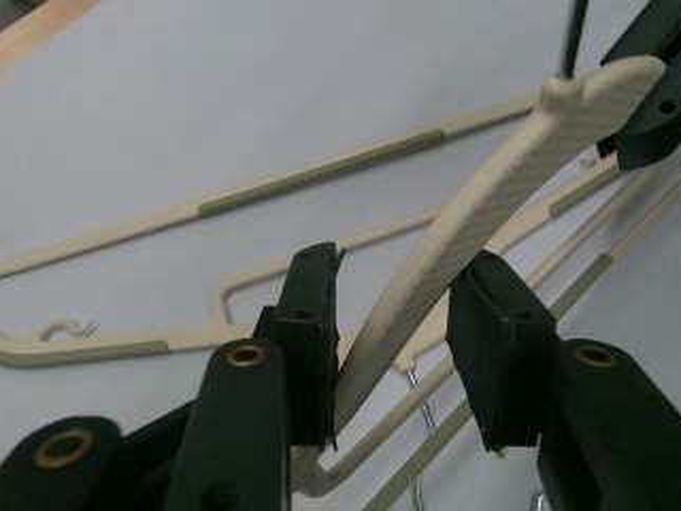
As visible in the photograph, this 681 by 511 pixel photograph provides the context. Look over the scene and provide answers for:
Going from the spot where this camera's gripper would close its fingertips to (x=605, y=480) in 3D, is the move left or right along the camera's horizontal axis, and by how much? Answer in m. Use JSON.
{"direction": "right", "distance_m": 0.020}

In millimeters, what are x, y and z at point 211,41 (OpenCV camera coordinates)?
(-100, -166, 358)

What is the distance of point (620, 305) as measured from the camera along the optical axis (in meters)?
0.21

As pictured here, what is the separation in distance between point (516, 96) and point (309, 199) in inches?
5.90

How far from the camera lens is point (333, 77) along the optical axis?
1.053 feet

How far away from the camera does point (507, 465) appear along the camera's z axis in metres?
0.18

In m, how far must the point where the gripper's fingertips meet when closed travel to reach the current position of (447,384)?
0.11

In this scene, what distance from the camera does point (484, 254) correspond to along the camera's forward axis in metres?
0.10

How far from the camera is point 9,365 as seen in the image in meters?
0.22

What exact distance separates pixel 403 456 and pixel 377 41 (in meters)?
0.28

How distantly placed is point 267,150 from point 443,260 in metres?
0.23

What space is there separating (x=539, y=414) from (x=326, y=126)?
0.25 metres

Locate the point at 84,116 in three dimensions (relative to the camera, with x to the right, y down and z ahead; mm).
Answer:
(-179, -97, 323)

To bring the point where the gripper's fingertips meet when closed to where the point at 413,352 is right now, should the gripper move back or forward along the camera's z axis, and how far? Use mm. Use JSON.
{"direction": "forward", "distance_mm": 94}

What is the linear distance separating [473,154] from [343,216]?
0.09m

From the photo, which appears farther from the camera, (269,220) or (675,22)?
(269,220)

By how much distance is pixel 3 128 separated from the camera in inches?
12.74

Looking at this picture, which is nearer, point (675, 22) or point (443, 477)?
point (675, 22)

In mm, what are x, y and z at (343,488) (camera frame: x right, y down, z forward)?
(1, 92, 182)

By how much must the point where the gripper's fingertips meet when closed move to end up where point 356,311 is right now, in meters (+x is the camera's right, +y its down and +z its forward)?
(-0.004, 0.020, 0.110)

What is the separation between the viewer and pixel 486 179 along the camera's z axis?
0.08 metres

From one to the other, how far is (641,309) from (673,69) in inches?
5.45

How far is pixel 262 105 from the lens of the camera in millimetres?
312

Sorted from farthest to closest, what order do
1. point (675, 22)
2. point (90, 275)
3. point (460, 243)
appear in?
point (90, 275) > point (675, 22) > point (460, 243)

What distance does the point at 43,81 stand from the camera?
349 millimetres

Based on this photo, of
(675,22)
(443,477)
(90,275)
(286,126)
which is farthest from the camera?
(286,126)

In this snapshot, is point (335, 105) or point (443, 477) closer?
point (443, 477)
